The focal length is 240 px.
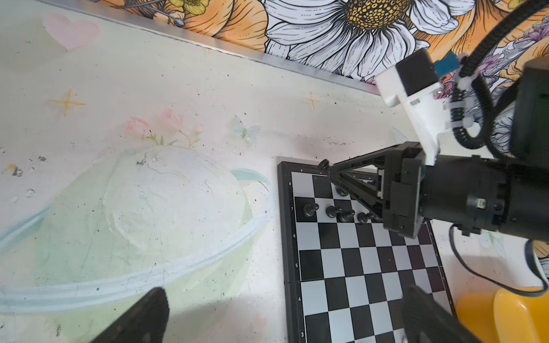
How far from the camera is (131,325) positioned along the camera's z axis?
77mm

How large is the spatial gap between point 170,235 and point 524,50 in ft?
2.458

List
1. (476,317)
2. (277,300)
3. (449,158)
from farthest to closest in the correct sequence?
(476,317) > (277,300) > (449,158)

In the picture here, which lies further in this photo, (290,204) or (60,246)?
(290,204)

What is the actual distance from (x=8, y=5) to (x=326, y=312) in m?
0.484

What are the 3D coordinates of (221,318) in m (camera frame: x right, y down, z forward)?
(-0.053, 0.140, 0.255)

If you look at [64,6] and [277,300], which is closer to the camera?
[277,300]

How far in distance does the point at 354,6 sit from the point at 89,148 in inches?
15.95

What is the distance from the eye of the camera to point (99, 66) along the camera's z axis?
29.7 centimetres

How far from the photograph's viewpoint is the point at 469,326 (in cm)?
34.9

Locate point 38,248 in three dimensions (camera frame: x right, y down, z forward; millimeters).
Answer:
(-203, 62, 222)

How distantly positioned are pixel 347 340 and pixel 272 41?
43.0 cm

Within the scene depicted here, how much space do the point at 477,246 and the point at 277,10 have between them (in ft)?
1.837

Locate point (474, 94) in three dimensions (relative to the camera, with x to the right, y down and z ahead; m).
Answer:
(0.173, -0.062, 0.197)

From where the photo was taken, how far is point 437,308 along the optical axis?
0.077 meters

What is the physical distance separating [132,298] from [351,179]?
0.243 meters

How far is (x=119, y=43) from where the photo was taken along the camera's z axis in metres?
0.316

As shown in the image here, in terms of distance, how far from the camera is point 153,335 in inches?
3.40

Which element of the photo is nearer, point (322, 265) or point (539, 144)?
point (539, 144)

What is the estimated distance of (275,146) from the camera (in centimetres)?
35.7

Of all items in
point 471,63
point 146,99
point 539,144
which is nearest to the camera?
point 539,144

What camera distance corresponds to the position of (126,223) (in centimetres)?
25.3

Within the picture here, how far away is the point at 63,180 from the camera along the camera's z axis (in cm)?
24.5
